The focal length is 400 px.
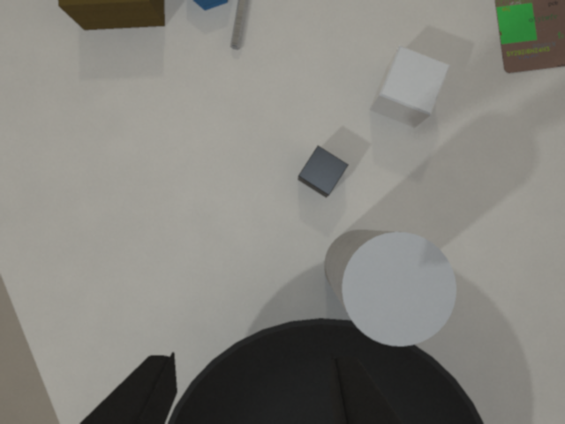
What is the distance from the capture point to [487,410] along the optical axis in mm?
235

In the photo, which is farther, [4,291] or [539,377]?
[4,291]

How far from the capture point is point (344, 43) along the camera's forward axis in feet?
0.80

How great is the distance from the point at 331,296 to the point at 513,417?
0.415 feet

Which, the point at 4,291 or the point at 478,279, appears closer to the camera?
the point at 478,279

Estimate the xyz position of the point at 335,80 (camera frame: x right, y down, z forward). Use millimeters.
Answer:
(32, -80, 243)

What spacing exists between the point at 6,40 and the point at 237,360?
240 mm

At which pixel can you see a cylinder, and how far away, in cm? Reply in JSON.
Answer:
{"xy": [391, 284], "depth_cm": 15.3}

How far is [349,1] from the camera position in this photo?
9.63 inches

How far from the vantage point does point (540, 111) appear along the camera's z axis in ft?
0.79

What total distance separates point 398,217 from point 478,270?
5.6cm

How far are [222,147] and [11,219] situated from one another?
0.14m

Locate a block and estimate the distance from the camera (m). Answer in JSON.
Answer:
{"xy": [322, 171], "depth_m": 0.221}

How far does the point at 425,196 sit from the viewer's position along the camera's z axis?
0.24 meters

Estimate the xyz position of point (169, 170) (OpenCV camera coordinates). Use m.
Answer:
(-0.069, -0.026, 0.244)

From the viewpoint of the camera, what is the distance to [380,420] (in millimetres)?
83

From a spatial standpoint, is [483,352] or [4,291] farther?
[4,291]

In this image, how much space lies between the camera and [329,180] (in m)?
0.22

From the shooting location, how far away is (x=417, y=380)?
0.21 metres
